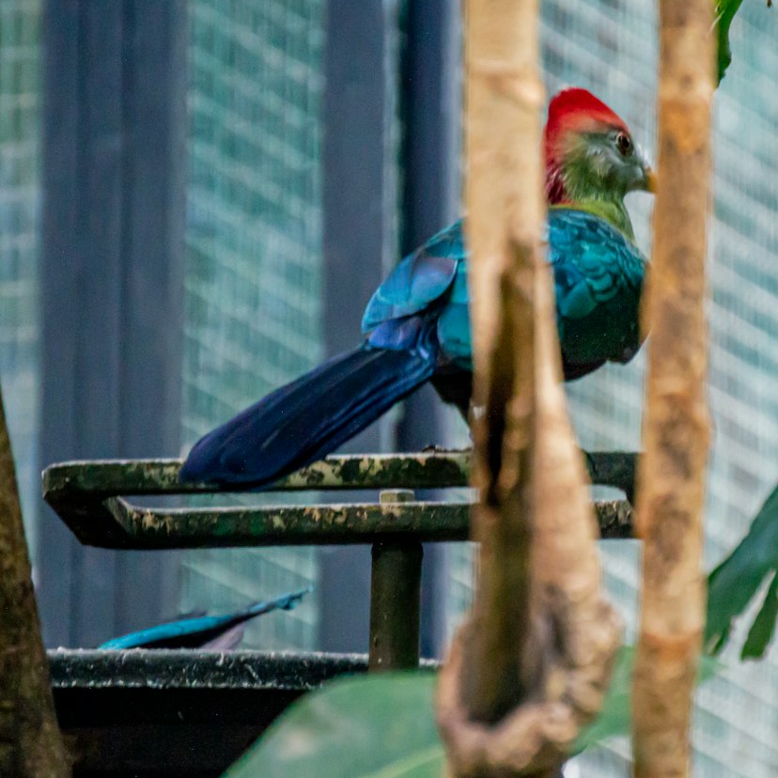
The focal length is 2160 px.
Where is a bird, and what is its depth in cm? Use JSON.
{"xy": [443, 317], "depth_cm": 162.5}
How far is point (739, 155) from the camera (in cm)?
226.0
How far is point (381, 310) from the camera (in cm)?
163.7
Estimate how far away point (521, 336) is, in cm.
81.1
